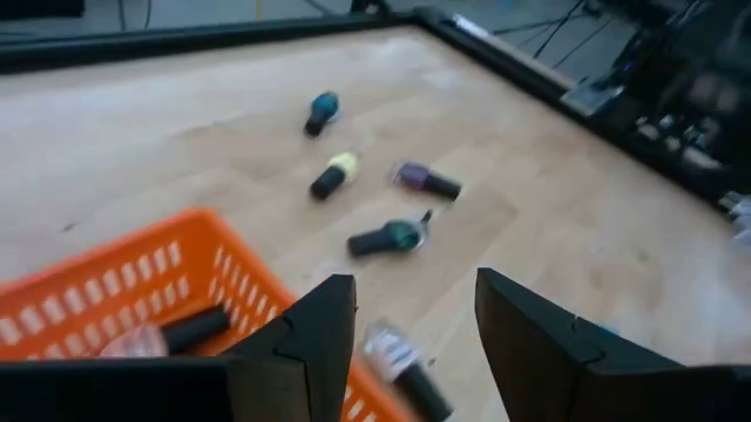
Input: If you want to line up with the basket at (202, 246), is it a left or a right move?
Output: left
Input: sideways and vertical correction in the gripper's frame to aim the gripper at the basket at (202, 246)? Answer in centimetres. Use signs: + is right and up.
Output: -10.0, -2.5
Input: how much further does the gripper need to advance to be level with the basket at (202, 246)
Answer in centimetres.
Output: 7.8
